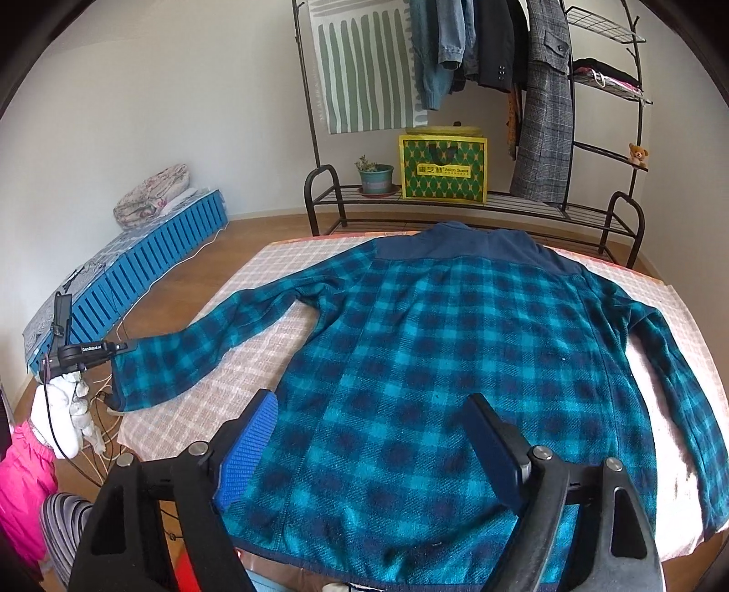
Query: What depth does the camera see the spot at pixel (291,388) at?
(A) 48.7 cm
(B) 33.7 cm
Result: (B) 33.7 cm
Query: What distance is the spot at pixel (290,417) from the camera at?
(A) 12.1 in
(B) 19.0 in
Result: (A) 12.1 in
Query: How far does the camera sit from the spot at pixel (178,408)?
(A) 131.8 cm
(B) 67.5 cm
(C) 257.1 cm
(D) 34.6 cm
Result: (D) 34.6 cm
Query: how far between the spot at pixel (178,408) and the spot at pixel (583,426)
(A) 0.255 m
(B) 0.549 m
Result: (B) 0.549 m
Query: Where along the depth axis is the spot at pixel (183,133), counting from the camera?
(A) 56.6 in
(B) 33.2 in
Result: (A) 56.6 in
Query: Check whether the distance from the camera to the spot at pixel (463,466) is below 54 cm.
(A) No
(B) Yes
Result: (B) Yes
